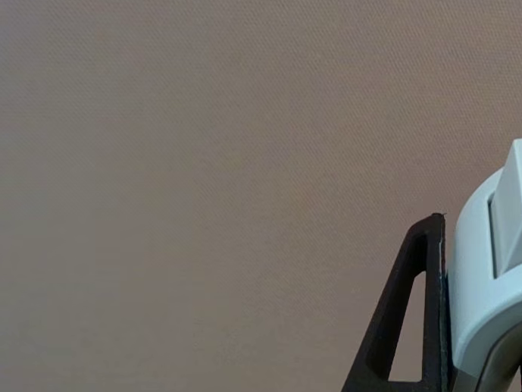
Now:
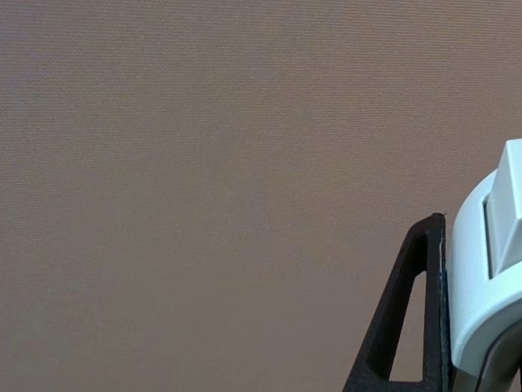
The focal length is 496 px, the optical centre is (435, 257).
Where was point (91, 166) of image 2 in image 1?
[50, 28]
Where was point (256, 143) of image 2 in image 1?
[276, 14]
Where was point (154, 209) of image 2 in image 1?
[138, 99]
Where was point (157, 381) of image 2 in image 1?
[145, 328]
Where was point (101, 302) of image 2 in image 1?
[72, 220]
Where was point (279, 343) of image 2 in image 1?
[298, 292]
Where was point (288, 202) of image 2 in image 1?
[316, 104]
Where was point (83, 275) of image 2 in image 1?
[47, 183]
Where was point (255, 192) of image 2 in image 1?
[273, 85]
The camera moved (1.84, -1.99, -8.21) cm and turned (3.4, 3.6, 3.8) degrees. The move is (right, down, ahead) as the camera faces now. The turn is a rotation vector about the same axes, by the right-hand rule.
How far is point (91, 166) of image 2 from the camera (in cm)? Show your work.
Match in image 1: (50, 28)
Lens distortion: small
Corrected for the turn = (50, 28) rotated by (-3.4, -3.6, -3.8) degrees = (-6, 79)
Parallax in x = -6 - 91 = -97 px
Pixels from centre = -6 - 435 = -441 px
Depth = (focal length * move right - pixels from centre * move ahead) / parallax = (496 * 1.84 - (-441) * (-8.21)) / (-97) = (912.64 - 3620.61) / (-97) = -2707.97 / (-97) = 27.9 cm
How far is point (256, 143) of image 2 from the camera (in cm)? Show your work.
Match in image 1: (276, 14)
Lens distortion: small
Corrected for the turn = (276, 14) rotated by (-3.4, -3.6, -3.8) degrees = (231, 56)
Parallax in y = 56 - 143 = -87 px
Pixels from centre = 56 - 257 = -201 px
Depth = (focal length * move down - pixels from centre * move ahead) / parallax = (496 * (-1.99) - (-201) * (-8.21)) / (-87) = (-987.04 - 1650.21) / (-87) = -2637.25 / (-87) = 30.3 cm
